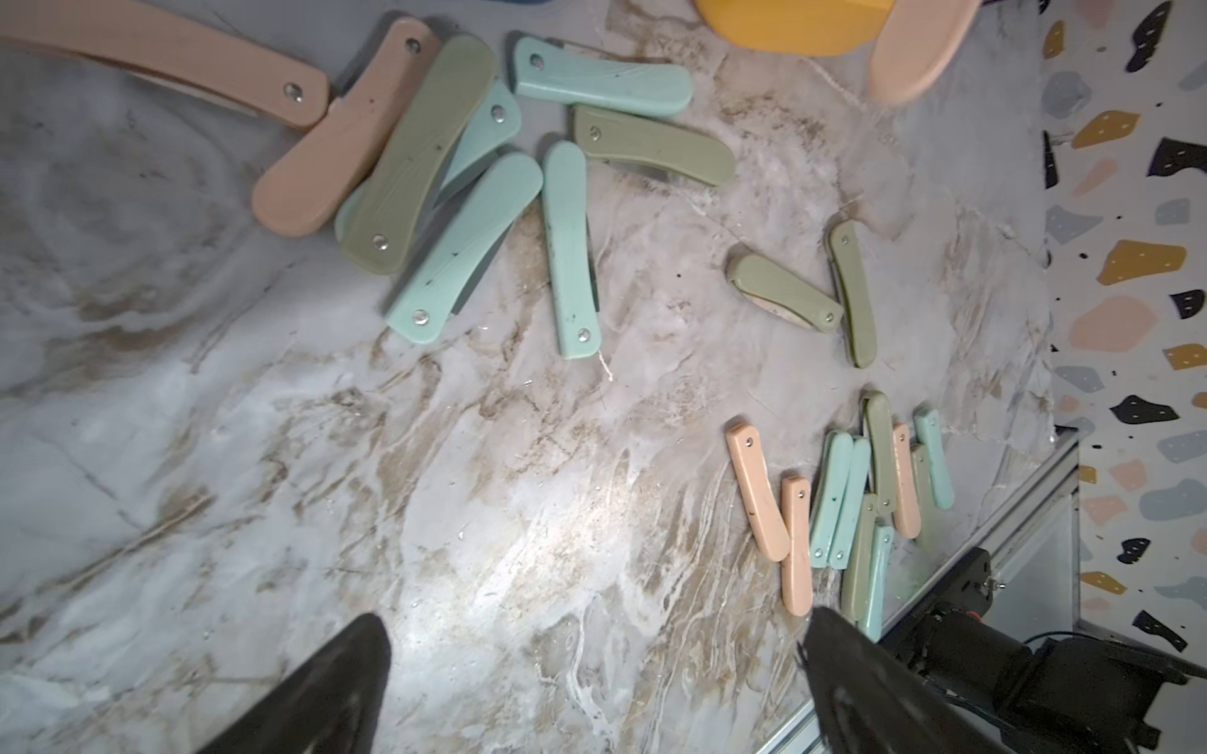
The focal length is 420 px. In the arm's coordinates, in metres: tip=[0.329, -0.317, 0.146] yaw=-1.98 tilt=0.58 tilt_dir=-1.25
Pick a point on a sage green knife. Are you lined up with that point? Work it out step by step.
Sage green knife: pixel (777, 291)
Where the gripper would land: (483, 476)
Gap right in the picture: about 0.182 m
Gap up in the picture: about 0.091 m
Picture right, in the arm's axes = (cos(yaw), sin(yaw)) = (cos(-1.98), sin(-1.98)) = (-0.398, -0.917)
Picture up, in the arm's axes = (-sin(yaw), cos(yaw)) = (0.917, -0.398)
Move = gap right * picture right + gap up * picture up = 0.182 * (-0.398, -0.917) + 0.091 * (0.917, -0.398) = (0.011, -0.203) m
Goal = tip + move = (0.329, -0.317) + (0.011, -0.203) = (0.340, -0.520) m
Length of the move = sqrt(0.011^2 + (-0.203)^2) = 0.203 m
Lined up (within 0.02 m)? 0.203 >= 0.02, so no
